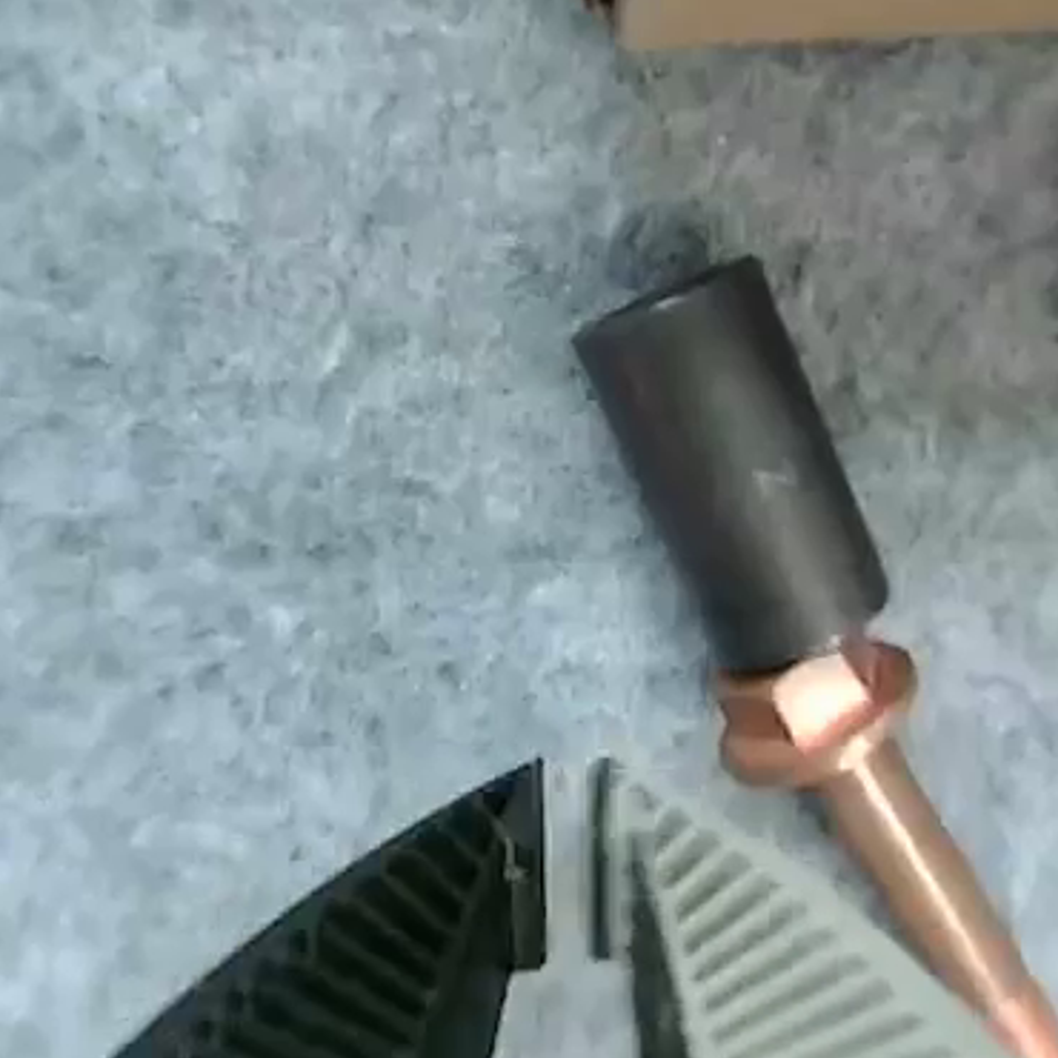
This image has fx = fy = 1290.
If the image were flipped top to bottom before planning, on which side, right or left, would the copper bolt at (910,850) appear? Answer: right
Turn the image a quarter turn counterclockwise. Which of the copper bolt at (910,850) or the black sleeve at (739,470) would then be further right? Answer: the copper bolt
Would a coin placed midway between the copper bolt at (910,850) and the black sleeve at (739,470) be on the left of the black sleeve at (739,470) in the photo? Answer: no
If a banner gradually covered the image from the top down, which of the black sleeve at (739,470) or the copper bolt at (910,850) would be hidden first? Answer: the black sleeve
